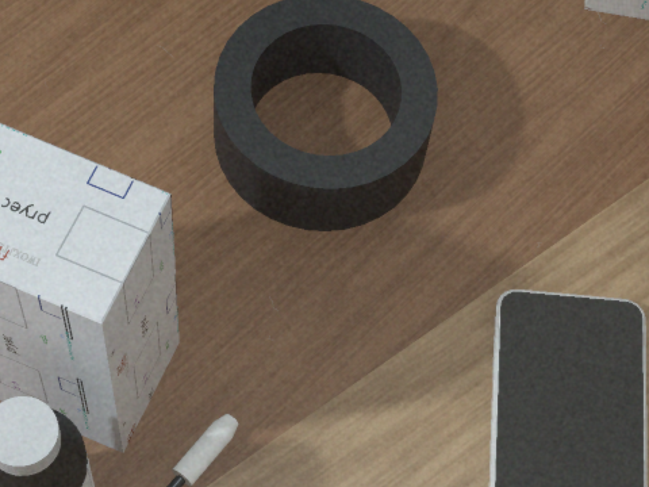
The box at (38, 273) — depth?
Options: 242 millimetres | 147 millimetres | 396 millimetres | 651 millimetres
Answer: 651 millimetres
At what distance from the camera does the plug at (202, 453) appear?
Options: 493 millimetres | 312 millimetres | 1236 millimetres | 781 millimetres
Answer: 781 millimetres
Work out how far the spot at pixel (142, 414) is from the camera's viewpoint.
Options: 1252 millimetres | 799 millimetres | 1963 millimetres
Answer: 799 millimetres
Would you say the bottle at (35, 478) or the phone at (568, 452) is farther from the camera?
Options: the bottle | the phone
Answer: the phone
Which is farther from the spot the photo was taken from, the spot at pixel (500, 434) or the spot at pixel (77, 200)?
Options: the spot at pixel (500, 434) | the spot at pixel (77, 200)
Answer: the spot at pixel (500, 434)
